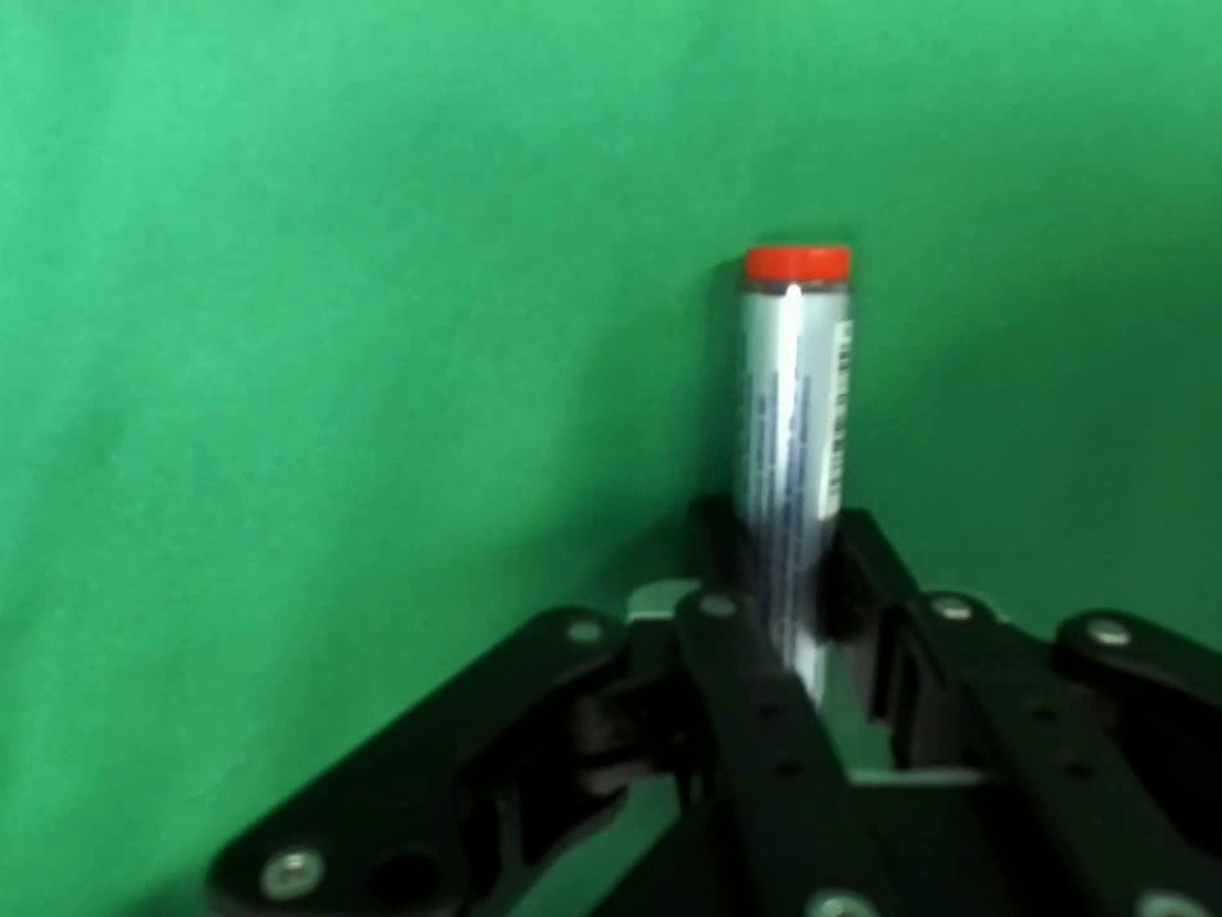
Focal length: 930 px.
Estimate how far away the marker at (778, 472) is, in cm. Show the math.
Real size ≈ 1.7 cm
Endpoints: (736, 471), (842, 475)
Size in the image = sqrt((842 - 736)^2 + (475 - 471)^2) = 106 px
Distance from the camera = focal length * real size / size in the image = 930 * 1.7 / 106 = 14.9 cm
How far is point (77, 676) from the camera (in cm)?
15.9
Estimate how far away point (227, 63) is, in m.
0.14
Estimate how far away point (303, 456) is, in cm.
15.8
